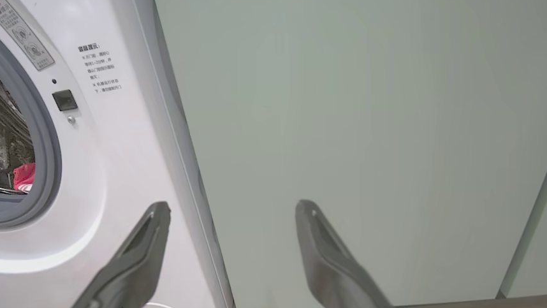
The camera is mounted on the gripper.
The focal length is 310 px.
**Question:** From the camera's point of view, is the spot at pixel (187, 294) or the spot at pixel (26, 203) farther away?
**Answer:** The spot at pixel (187, 294).

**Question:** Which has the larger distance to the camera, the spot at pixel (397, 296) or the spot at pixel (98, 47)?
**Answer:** The spot at pixel (397, 296).

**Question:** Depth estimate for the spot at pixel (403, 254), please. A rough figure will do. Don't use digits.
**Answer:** Forty-seven centimetres.

